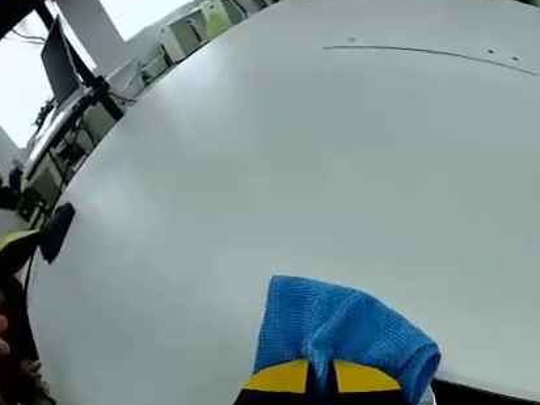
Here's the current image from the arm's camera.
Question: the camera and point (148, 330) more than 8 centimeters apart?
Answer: Yes.

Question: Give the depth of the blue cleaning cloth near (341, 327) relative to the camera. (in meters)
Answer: Depth: 0.102 meters.

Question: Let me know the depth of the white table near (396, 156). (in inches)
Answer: Approximately 7.4 inches.

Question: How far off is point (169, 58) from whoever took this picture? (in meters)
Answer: 4.159 meters, roughly.

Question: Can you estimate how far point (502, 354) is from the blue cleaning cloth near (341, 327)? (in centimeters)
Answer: approx 9.0 centimeters

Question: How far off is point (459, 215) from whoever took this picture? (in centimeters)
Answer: Looks like 14.1 centimeters.

